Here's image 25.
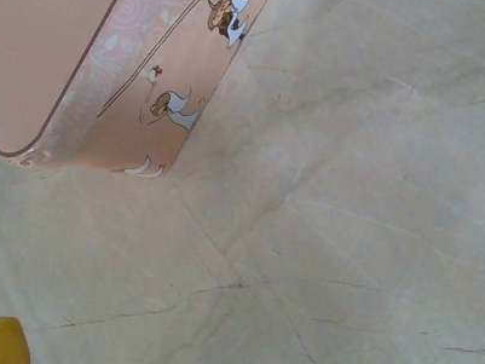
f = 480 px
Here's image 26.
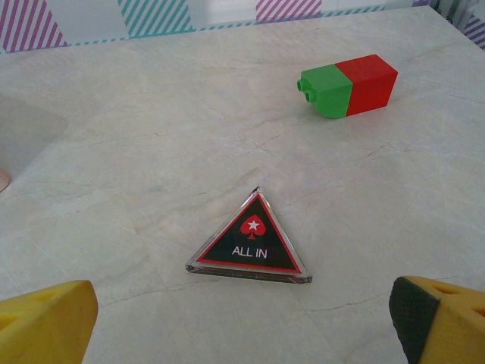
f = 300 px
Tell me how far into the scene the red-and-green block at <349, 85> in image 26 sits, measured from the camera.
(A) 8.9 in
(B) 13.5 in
A
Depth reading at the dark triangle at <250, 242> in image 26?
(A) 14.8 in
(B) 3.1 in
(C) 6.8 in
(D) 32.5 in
C
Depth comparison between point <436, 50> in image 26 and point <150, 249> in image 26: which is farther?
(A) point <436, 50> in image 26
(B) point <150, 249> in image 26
A
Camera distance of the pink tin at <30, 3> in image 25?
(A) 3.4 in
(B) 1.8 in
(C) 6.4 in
C
